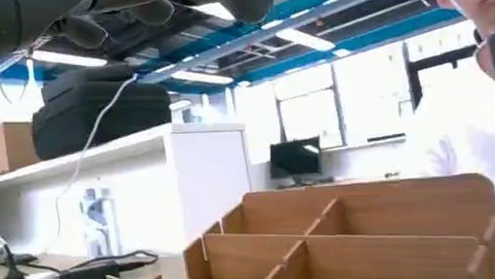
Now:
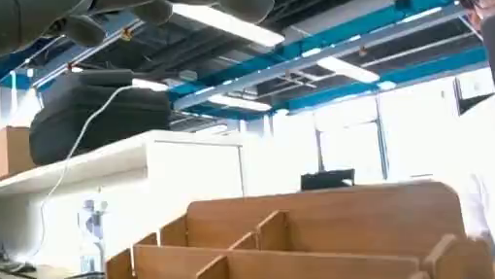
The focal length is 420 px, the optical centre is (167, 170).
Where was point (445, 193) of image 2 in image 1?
[483, 182]
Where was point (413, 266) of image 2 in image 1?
[474, 242]
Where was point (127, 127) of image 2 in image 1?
[133, 119]
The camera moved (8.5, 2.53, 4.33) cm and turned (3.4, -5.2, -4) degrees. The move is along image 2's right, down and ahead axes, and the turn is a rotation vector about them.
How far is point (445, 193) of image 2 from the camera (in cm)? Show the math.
In image 1: (483, 182)
Lens distortion: small
With the camera's turn undone = (483, 182) rotated by (-3.4, 5.2, 4) degrees = (546, 234)
Shift in x = 546 - 445 = 101 px
Pixels from centre = 546 - 167 = 379 px
Depth = (focal length * move right - pixels from centre * move ahead) / shift = (420 * 8.5 - 379 * 4.33) / 101 = (3570 - 1641.07) / 101 = 1928.93 / 101 = 19.1 cm
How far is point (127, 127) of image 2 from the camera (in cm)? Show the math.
In image 1: (133, 119)
Lens distortion: small
With the camera's turn undone = (133, 119) rotated by (-3.4, 5.2, 4) degrees = (174, 143)
Shift in x = 174 - 127 = 47 px
Pixels from centre = 174 - 167 = 7 px
Depth = (focal length * move right - pixels from centre * move ahead) / shift = (420 * 8.5 - 7 * 4.33) / 47 = (3570 - 30.31) / 47 = 3539.69 / 47 = 75.3 cm
